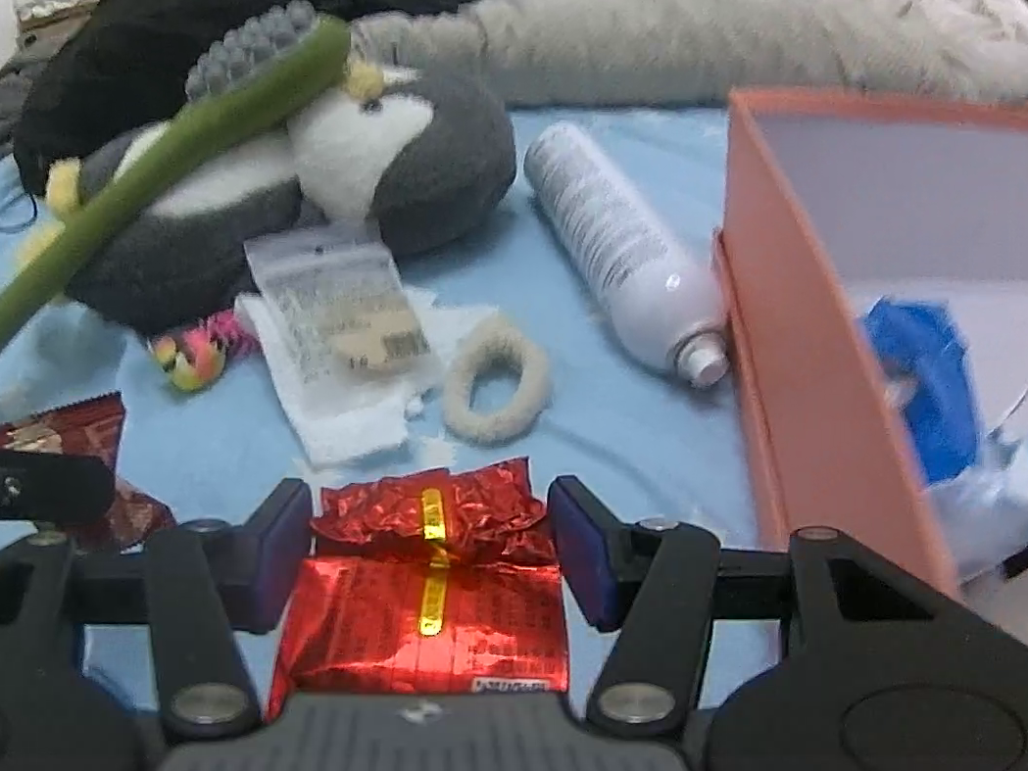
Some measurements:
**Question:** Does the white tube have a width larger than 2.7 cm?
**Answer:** yes

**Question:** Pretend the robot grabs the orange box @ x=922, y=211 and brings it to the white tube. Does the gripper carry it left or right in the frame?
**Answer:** left

